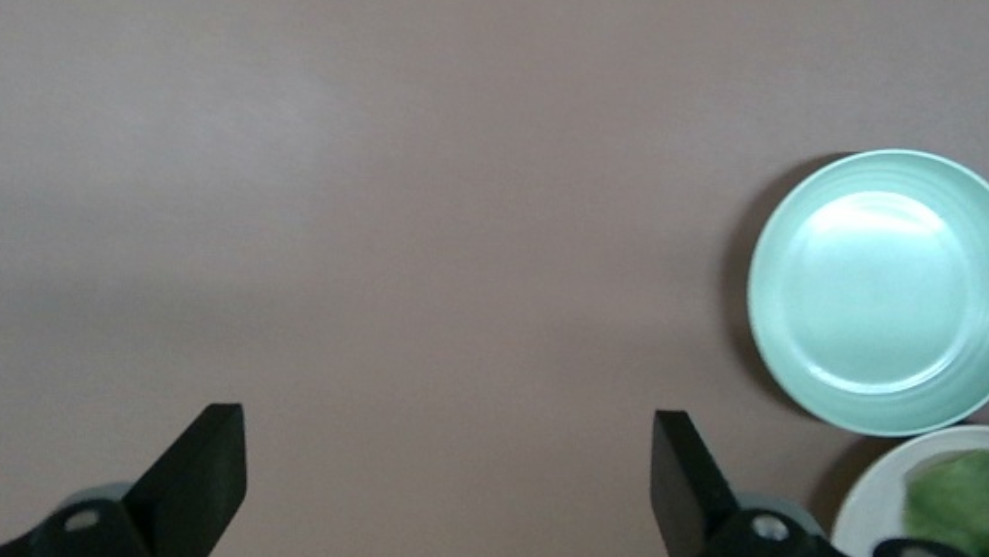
Along the approach vector, what's the offset from the TCP to the mint plate seen at x=893, y=293, in cm?
=> 32.5 cm
Does the mint plate seen at x=893, y=293 lie left or right of the jaws?
=> right
